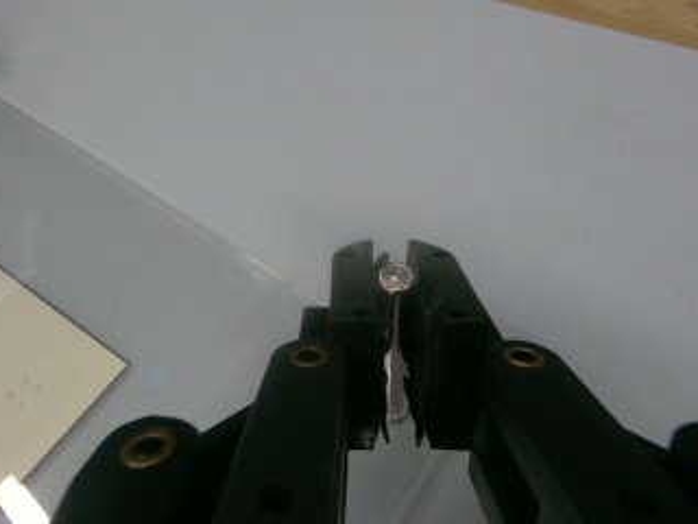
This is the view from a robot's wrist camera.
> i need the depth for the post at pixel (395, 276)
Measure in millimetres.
~97 mm.
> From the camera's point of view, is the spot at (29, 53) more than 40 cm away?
No.
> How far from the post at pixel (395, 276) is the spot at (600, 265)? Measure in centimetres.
~9.2 cm.
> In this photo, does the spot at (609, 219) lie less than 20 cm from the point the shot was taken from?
Yes.
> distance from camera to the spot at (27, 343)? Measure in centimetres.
~15.4 cm.
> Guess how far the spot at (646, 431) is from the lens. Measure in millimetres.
~124 mm.
